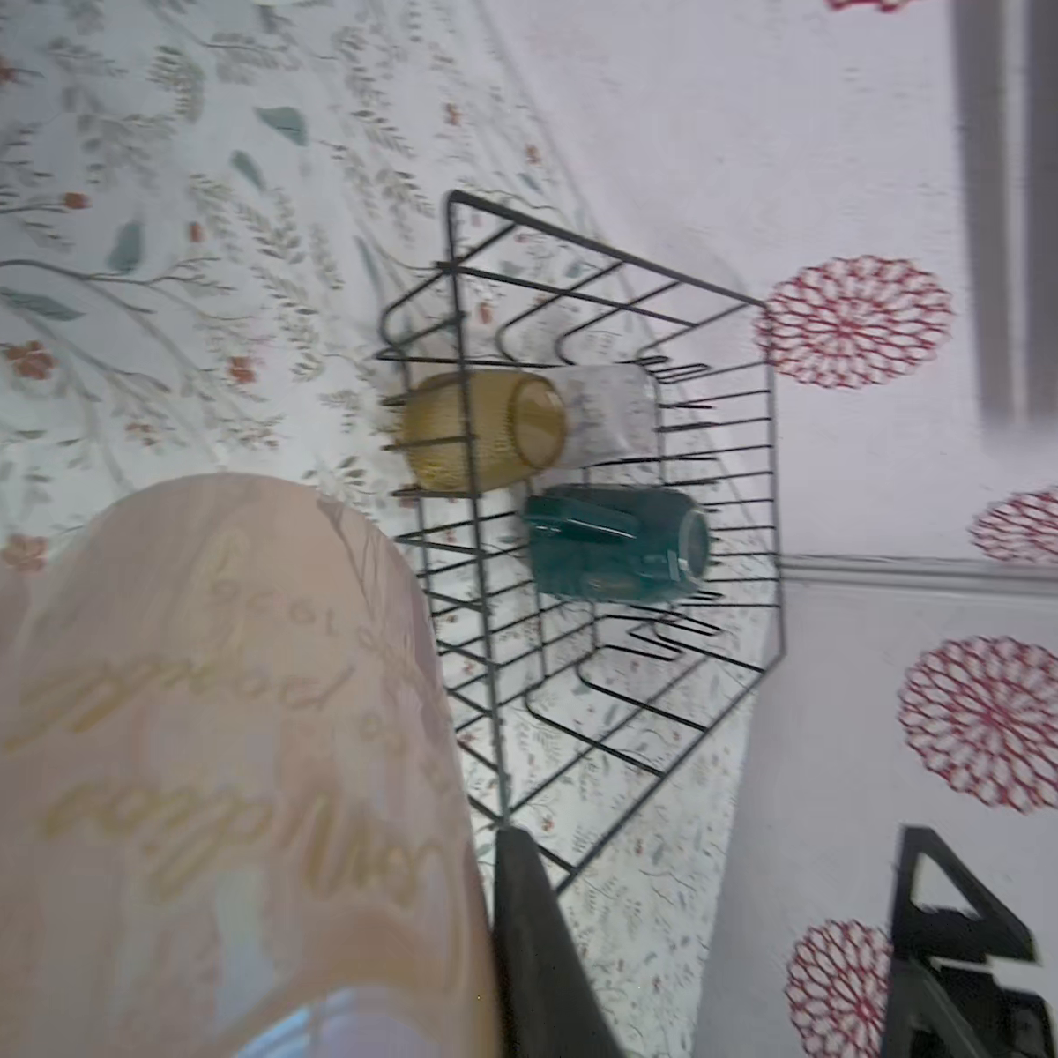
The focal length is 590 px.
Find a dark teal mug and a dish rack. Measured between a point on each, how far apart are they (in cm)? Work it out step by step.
Dark teal mug: pixel (618, 545), depth ≈ 38.1 cm
Dish rack: pixel (589, 692), depth ≈ 51.4 cm
Gap in the image plane ≈ 12.5 cm
Depth gap = 51.4 − 38.1 = 13.3 cm
Total distance = √(gap in the image plane² + depth gap²) = √(12.5² + 13.3²) = 18.3 cm
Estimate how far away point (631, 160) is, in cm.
51.4
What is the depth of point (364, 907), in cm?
6.1
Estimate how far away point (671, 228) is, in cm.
56.1
